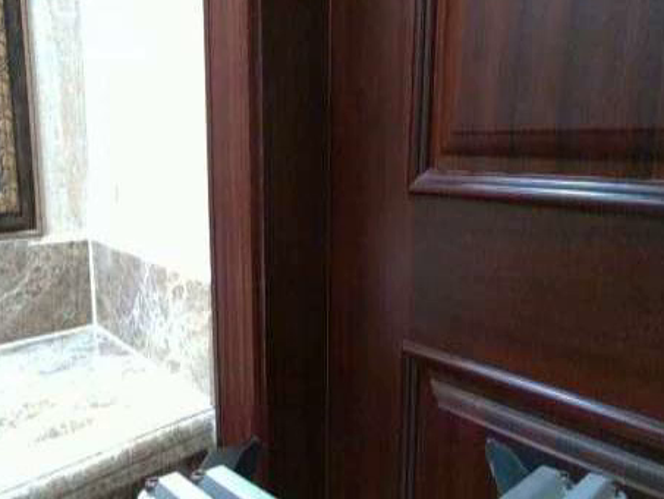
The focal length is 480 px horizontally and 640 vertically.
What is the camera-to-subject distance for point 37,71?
29.20 inches

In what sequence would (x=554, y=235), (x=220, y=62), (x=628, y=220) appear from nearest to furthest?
(x=628, y=220) < (x=554, y=235) < (x=220, y=62)

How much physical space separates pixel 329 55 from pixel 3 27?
476mm

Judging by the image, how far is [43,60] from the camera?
29.46 inches

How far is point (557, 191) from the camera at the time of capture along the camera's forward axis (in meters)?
0.390

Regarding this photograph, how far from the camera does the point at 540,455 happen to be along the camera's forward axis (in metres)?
0.405

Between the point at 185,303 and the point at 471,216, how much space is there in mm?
353

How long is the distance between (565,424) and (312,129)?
33.6 cm

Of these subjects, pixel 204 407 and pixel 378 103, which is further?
pixel 204 407

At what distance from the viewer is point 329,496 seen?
57.4cm

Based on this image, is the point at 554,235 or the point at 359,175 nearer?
the point at 554,235

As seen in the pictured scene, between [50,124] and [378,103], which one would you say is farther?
[50,124]

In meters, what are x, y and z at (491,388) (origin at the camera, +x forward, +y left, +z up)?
(0.436, -0.149, -0.097)

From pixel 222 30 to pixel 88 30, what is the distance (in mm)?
426

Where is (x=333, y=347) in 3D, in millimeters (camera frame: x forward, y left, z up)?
(569, -1, -88)

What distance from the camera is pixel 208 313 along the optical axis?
559 millimetres

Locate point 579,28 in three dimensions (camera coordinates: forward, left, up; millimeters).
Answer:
(373, -192, 128)

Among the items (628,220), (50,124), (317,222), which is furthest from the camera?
(50,124)

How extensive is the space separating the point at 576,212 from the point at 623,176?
0.125 feet

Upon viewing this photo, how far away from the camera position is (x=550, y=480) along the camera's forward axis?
131 millimetres

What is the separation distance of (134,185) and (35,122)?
6.88 inches

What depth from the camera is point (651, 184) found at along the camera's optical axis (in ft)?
1.135

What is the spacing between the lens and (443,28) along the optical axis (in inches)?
17.81
